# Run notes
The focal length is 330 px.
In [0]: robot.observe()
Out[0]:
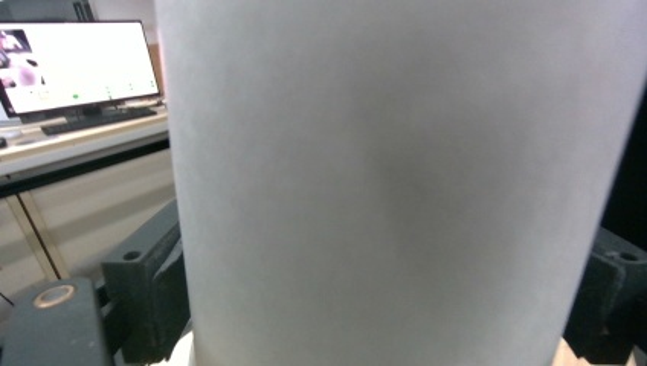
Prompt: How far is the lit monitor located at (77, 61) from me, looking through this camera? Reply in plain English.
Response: Roughly 143 centimeters from the viewpoint.

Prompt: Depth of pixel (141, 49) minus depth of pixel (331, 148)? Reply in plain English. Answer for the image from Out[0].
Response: By about 156 centimeters.

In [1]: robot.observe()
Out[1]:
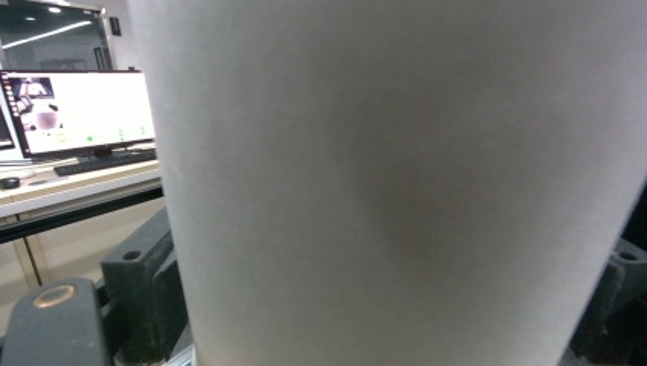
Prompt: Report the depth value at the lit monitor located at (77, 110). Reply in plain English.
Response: 146 centimeters or so.

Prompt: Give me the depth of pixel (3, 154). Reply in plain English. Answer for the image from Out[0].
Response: That's 109 centimeters.

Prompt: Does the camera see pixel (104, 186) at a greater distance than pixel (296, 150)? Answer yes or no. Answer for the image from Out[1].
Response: yes

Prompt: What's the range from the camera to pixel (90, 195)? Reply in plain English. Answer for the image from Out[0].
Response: Maybe 134 centimeters.

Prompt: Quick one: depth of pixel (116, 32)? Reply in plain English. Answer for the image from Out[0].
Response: Estimated at 151 centimeters.

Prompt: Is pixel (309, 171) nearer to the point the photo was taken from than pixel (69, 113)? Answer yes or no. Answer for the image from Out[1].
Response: yes

